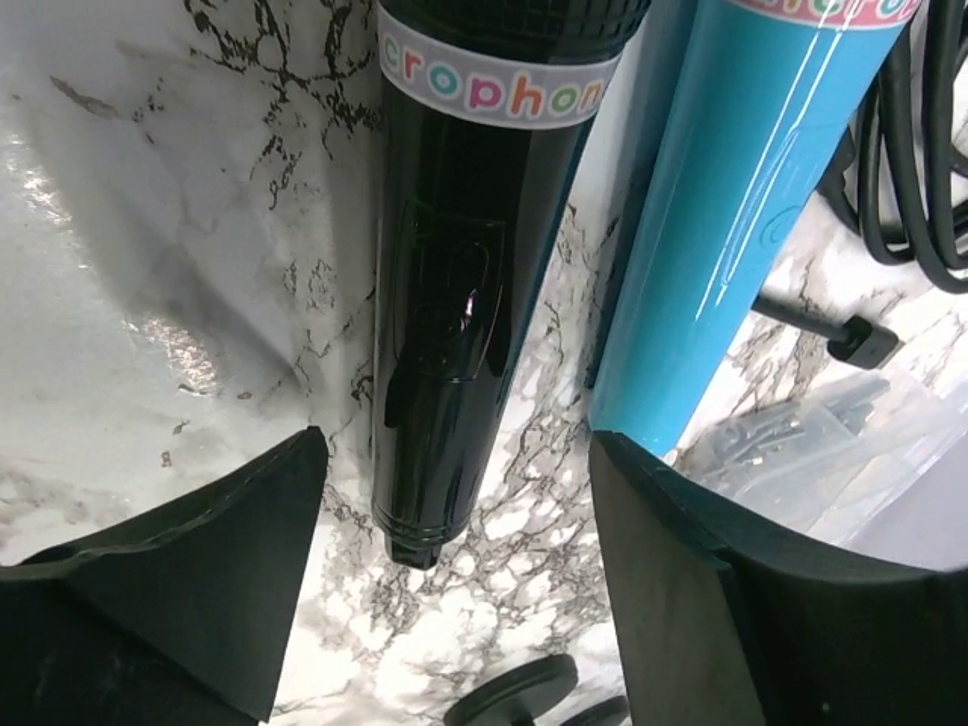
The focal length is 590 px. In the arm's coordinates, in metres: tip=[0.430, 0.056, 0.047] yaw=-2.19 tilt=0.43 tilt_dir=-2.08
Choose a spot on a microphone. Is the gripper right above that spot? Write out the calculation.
Microphone: at (778, 71)
Where the gripper would land: (462, 444)
Offset right in the picture ≈ 0.060 m
Offset up in the picture ≈ 0.082 m
Picture right, in the arm's axes = (cos(yaw), sin(yaw)) = (cos(-2.19), sin(-2.19)) = (-0.580, -0.814)
Picture up, in the arm's axes = (-sin(yaw), cos(yaw)) = (0.814, -0.580)
Move = offset right × picture right + offset up × picture up = 0.060 × (-0.580, -0.814) + 0.082 × (0.814, -0.580) = (0.032, -0.096) m
New position = tip + move = (0.430, 0.056) + (0.032, -0.096) = (0.462, -0.040) m
Length of the move = √(0.032² + (-0.096)²) = 0.101 m
Lined up (within 0.02 m)? 0.101 ≥ 0.02, so no
